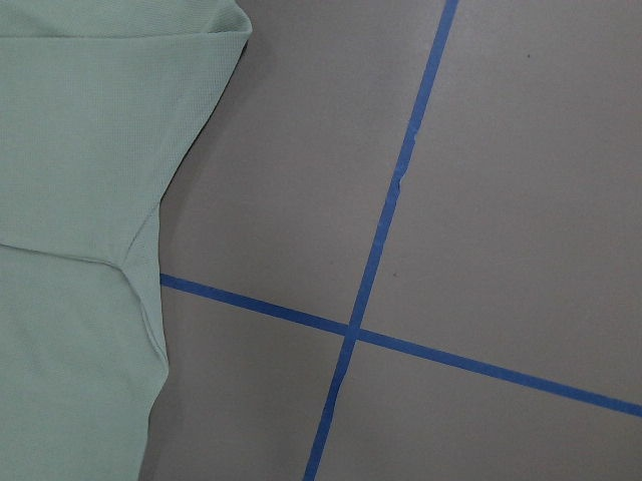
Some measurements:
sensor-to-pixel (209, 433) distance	391 mm
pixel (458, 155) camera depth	390 mm
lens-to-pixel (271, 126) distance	386 mm
